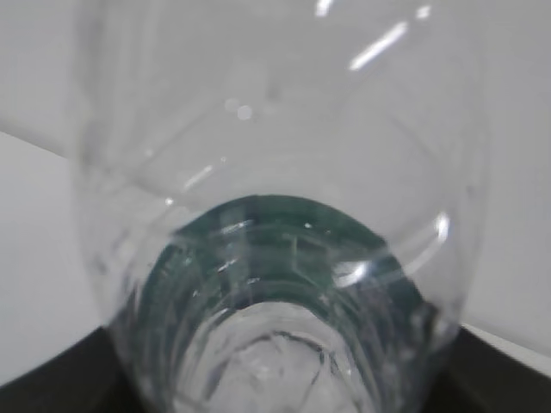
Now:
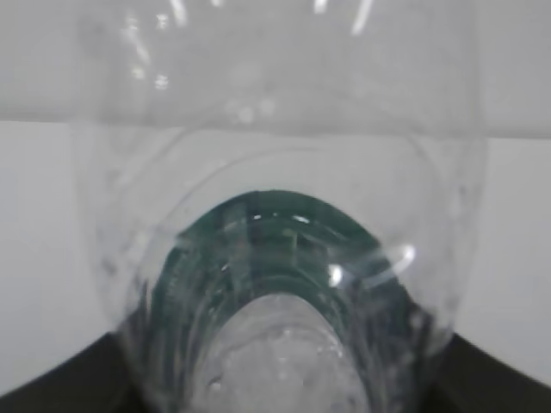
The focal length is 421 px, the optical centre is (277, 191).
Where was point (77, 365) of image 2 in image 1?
on the gripper
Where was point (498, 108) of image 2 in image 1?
[504, 313]
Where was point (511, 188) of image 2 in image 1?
hidden
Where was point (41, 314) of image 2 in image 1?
hidden
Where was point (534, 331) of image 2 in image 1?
out of view
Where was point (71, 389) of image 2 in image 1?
on the gripper
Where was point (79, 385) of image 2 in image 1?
on the gripper
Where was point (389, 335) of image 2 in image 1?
on the gripper
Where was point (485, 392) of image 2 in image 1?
on the gripper
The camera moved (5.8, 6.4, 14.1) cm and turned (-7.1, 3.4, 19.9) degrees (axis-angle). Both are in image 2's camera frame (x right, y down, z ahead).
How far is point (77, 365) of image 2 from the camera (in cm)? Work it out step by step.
In image 1: it moves with the camera, so can't triangulate
Depth ≈ 7.2 cm
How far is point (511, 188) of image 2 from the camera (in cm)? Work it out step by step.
In image 1: hidden, so can't triangulate
Depth ≈ 32.2 cm
